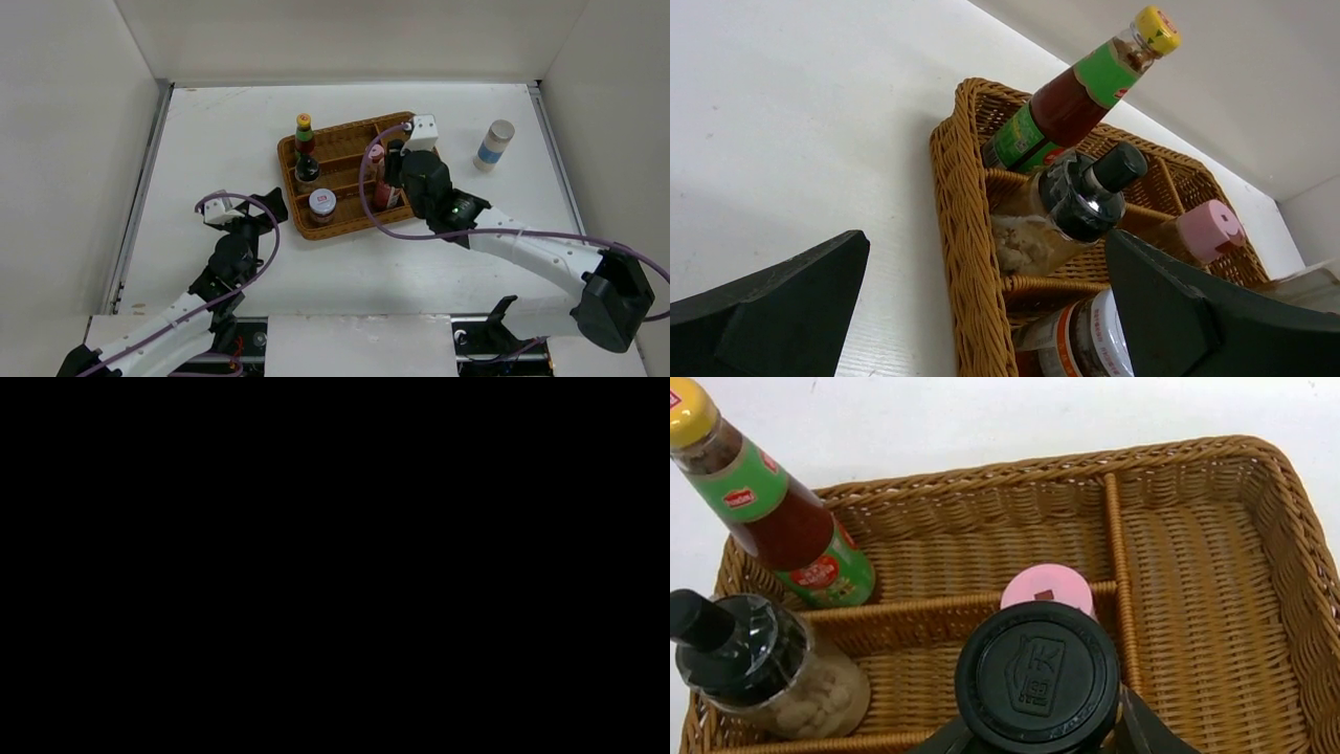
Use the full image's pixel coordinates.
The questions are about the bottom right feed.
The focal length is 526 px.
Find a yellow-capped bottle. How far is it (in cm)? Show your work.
Location: (741, 485)
Endpoints: (725, 525), (781, 466)
Size in the image = sqrt((781 - 725)^2 + (525 - 466)^2) = 81 px
Real size: about 4.3 cm
Distance from the camera = focal length * real size / size in the image = 526 * 4.3 / 81 = 27.9 cm
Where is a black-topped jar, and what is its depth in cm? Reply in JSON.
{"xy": [761, 665], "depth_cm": 26.2}
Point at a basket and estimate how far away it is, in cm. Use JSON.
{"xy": [1320, 659], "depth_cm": 31.3}
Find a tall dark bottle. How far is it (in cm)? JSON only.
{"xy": [1038, 679], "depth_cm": 10.6}
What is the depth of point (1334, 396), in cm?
45.0
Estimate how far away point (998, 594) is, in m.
0.33
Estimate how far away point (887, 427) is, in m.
0.48
